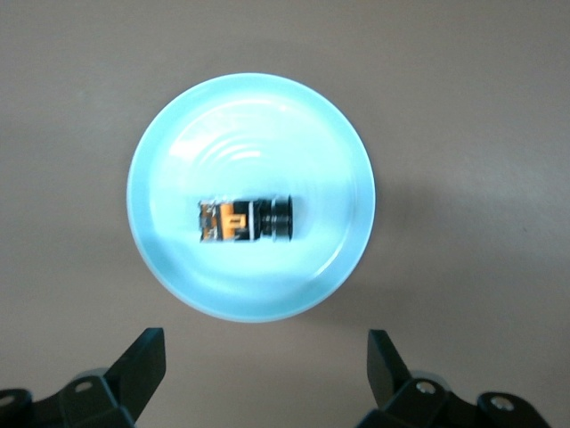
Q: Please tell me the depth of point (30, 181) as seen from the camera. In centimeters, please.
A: Approximately 27.6 centimeters.
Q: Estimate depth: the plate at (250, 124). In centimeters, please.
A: That's 26.1 centimeters.
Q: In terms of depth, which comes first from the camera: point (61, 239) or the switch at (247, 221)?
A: The switch at (247, 221) is closer.
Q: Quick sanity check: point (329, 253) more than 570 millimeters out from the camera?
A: no
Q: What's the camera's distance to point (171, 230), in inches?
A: 10.7 inches or so.
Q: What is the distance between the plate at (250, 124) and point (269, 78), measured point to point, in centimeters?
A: Around 3.6 centimeters, point to point.
